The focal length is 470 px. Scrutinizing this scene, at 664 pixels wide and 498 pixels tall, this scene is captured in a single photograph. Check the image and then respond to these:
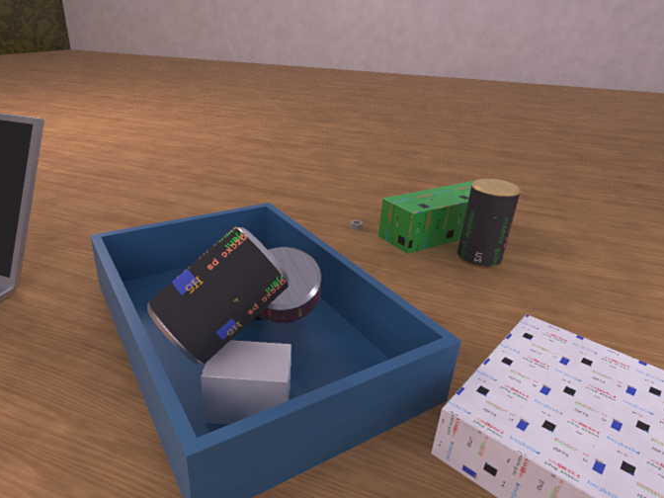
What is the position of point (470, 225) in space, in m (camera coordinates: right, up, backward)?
(0.204, 0.034, -0.711)

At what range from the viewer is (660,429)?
39.1 cm

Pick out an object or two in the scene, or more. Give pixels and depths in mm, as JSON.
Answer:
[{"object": "box", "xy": [425, 217], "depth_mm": 739}, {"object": "can", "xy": [487, 222], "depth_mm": 692}]

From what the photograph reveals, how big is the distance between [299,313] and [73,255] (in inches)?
15.83

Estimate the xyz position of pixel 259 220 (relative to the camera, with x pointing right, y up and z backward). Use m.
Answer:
(-0.111, 0.043, -0.701)

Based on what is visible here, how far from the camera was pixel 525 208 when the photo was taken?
3.166 ft

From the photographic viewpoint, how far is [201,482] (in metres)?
0.319

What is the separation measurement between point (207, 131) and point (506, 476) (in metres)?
1.264

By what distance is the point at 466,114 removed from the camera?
1848 millimetres

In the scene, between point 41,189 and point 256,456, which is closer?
point 256,456

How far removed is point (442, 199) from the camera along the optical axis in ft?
2.573

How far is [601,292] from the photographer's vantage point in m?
0.687

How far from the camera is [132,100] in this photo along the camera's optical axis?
5.889 feet

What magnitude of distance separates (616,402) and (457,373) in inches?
5.61

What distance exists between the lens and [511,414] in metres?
0.390

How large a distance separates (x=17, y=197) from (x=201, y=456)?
45.9cm
